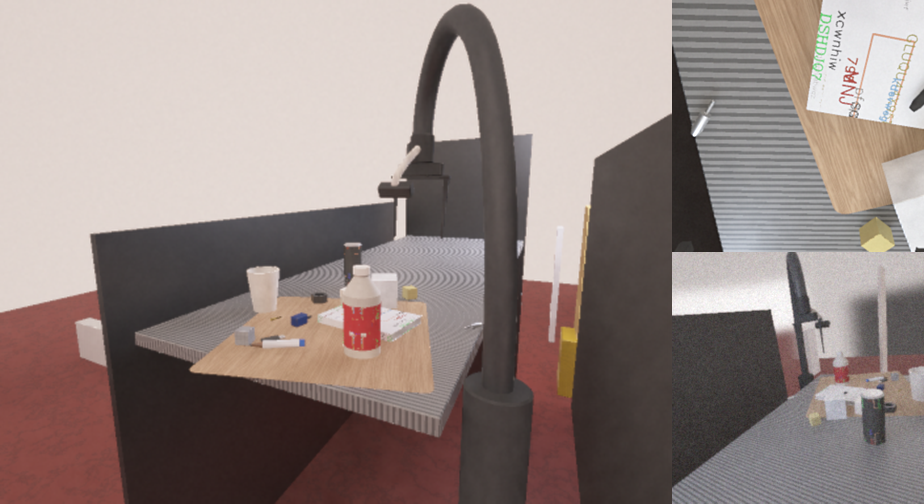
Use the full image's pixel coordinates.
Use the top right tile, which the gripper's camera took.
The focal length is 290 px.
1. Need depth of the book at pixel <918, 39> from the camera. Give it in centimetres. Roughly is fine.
roughly 25 centimetres
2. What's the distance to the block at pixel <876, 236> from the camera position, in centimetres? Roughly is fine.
roughly 33 centimetres
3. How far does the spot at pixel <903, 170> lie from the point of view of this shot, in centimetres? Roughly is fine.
roughly 29 centimetres
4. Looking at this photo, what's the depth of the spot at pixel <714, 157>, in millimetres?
roughly 338 millimetres
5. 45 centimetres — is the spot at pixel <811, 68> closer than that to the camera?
yes
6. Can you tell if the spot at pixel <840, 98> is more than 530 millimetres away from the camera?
no
